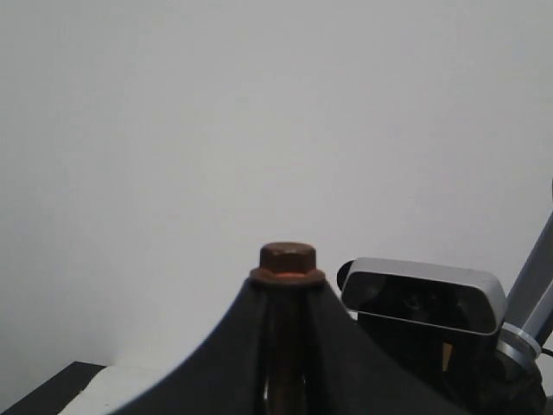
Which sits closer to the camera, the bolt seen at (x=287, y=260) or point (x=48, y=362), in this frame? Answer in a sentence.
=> Of the bolt seen at (x=287, y=260) and point (x=48, y=362), the lower depth value goes to the bolt seen at (x=287, y=260).
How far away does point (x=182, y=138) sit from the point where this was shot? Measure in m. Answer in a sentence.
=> Along the camera's viewing axis, point (x=182, y=138) is 0.679 m out.
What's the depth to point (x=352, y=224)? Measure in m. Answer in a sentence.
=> From the viewpoint of this photo, point (x=352, y=224) is 0.676 m away.
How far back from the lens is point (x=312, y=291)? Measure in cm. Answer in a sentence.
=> In camera coordinates, point (x=312, y=291) has a depth of 10.5 cm.
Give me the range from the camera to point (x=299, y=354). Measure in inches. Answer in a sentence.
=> The z-distance from the camera to point (x=299, y=354) is 4.1 in.
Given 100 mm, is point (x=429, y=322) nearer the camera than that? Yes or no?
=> No
